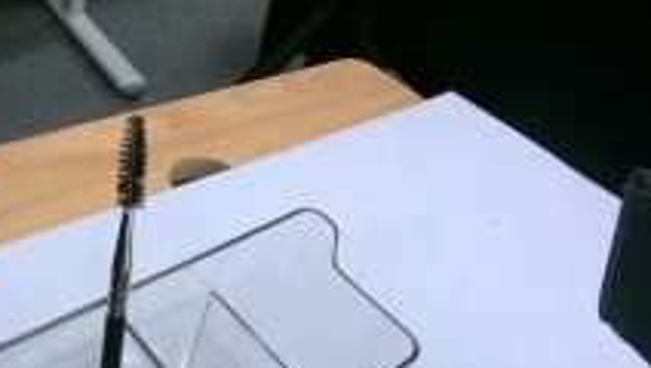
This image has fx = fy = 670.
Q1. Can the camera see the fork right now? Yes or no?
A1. no

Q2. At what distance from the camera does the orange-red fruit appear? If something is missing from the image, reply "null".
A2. null

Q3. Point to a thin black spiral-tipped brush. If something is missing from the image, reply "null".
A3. (118,286)

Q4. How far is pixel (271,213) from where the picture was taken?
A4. 0.389 m

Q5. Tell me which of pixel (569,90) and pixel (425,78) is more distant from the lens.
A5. pixel (425,78)

